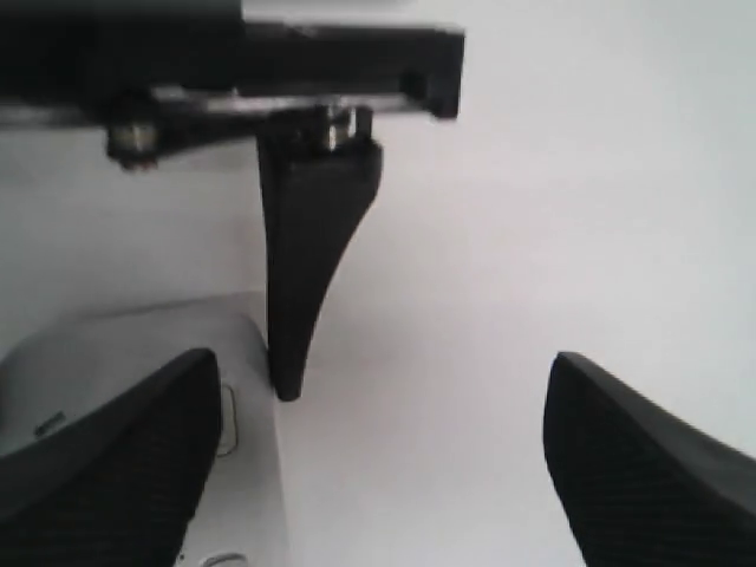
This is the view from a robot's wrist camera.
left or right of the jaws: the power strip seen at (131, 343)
The answer is left.

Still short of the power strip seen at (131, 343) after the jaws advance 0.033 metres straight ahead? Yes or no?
Yes.

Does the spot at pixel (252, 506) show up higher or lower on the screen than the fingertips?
In the image, the spot at pixel (252, 506) appears lower than the fingertips.

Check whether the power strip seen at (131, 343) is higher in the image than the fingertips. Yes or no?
Yes.

